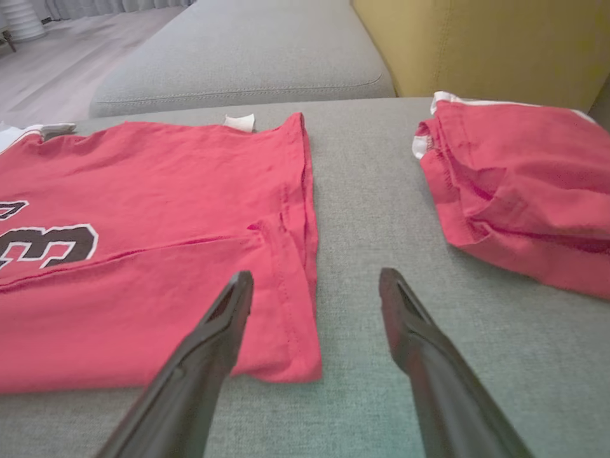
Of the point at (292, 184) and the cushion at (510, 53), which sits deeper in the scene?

the cushion at (510, 53)

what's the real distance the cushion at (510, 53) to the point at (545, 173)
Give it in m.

0.360 meters

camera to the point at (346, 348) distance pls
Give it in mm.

156 millimeters

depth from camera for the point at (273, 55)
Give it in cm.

56.8 centimeters

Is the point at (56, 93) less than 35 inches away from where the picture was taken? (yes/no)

no

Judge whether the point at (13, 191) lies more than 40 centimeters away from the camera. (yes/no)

no

